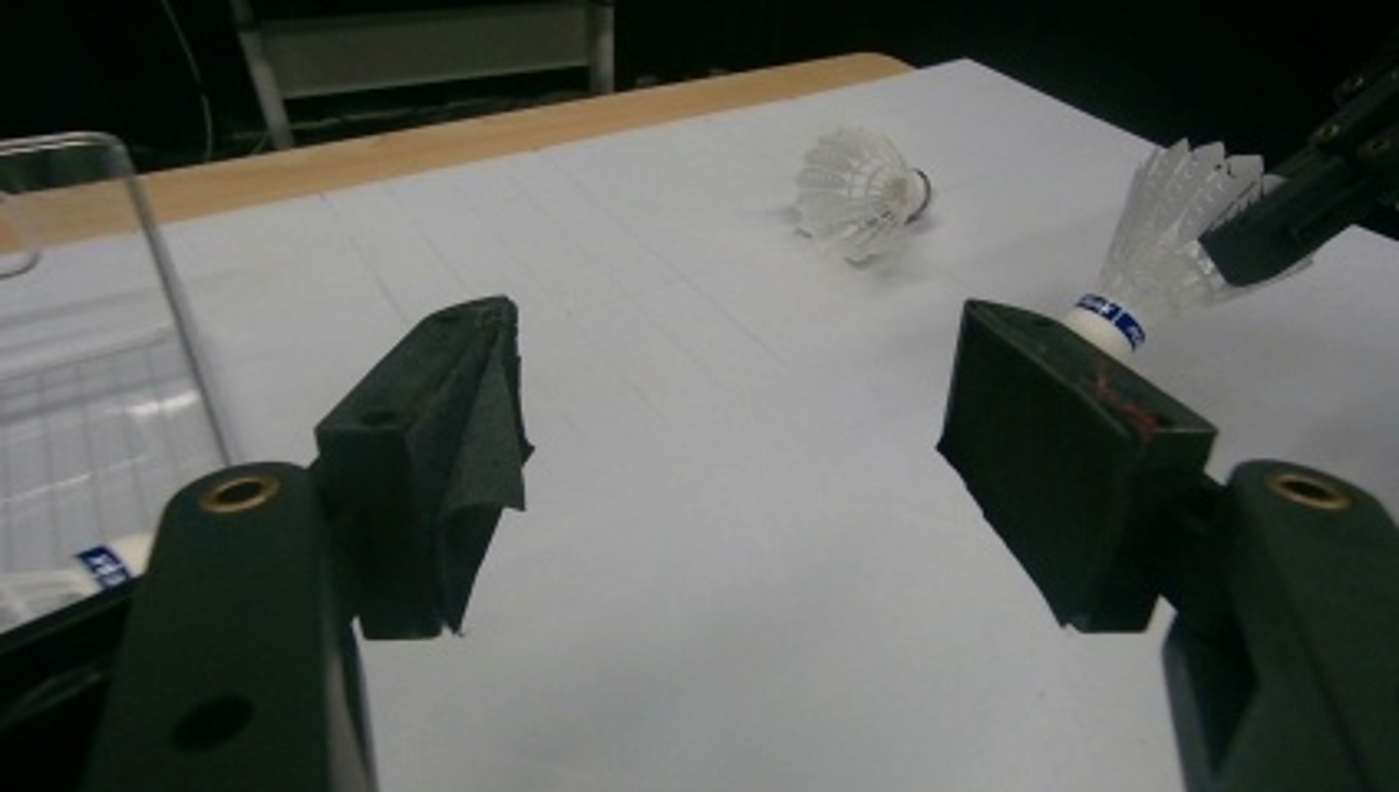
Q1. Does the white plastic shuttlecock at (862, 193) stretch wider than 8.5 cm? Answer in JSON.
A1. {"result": false}

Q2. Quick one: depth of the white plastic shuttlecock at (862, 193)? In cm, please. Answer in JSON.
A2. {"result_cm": 36.8}

